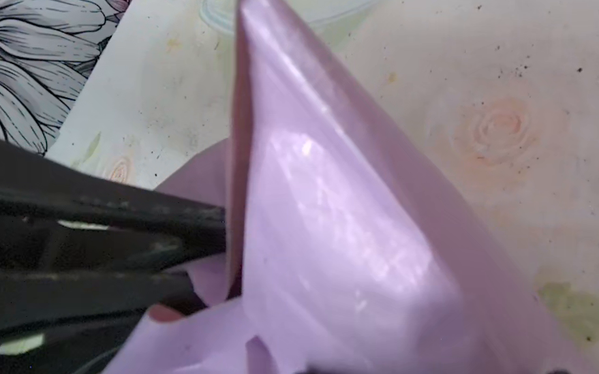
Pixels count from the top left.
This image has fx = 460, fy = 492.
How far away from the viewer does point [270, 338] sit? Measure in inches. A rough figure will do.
4 in
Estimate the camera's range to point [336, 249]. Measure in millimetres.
85 mm
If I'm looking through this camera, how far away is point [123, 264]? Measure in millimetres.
146 mm
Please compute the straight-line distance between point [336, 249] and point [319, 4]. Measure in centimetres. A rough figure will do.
32 cm
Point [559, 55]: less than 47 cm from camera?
yes
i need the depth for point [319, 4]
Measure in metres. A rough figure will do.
0.37 m
